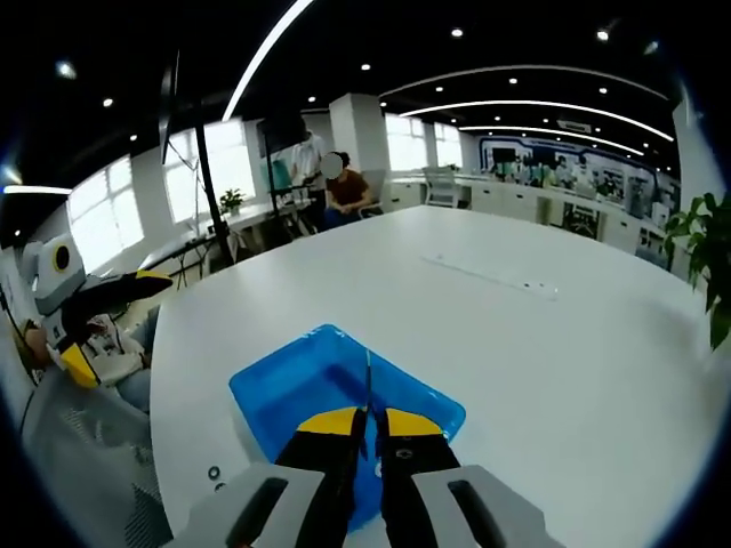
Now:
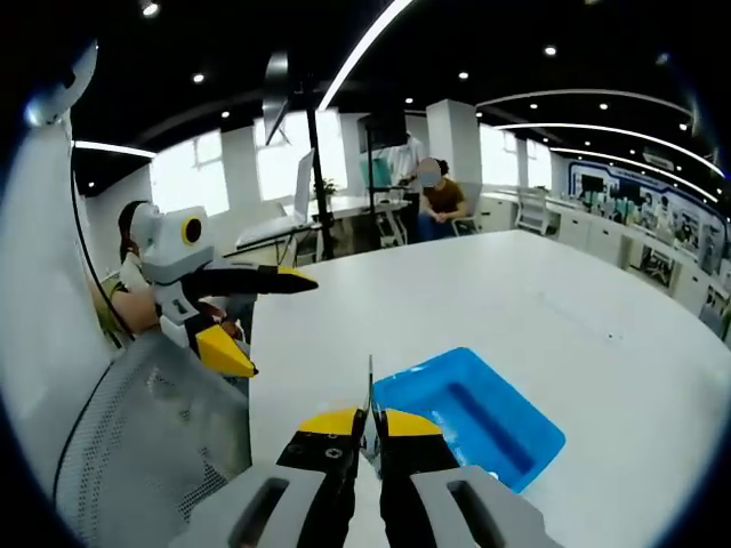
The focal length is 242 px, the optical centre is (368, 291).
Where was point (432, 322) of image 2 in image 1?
[315, 307]
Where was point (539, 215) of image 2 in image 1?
[449, 191]
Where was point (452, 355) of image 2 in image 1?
[318, 335]
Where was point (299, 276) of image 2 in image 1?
[156, 277]
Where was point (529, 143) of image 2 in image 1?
[437, 126]
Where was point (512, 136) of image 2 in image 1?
[419, 121]
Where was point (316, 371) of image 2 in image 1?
[202, 378]
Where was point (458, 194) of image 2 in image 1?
[362, 183]
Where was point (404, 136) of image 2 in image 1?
[305, 135]
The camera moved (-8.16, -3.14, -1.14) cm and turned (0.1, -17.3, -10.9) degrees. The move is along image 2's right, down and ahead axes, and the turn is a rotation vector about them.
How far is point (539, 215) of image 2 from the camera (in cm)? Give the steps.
Same point in image 1: (449, 191)
Lens distortion: too large to triangulate
Depth by eye ≈ 210.1 cm
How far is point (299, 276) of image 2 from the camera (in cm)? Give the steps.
Same point in image 1: (156, 277)
Lens distortion: too large to triangulate
Depth by eye ≈ 25.1 cm
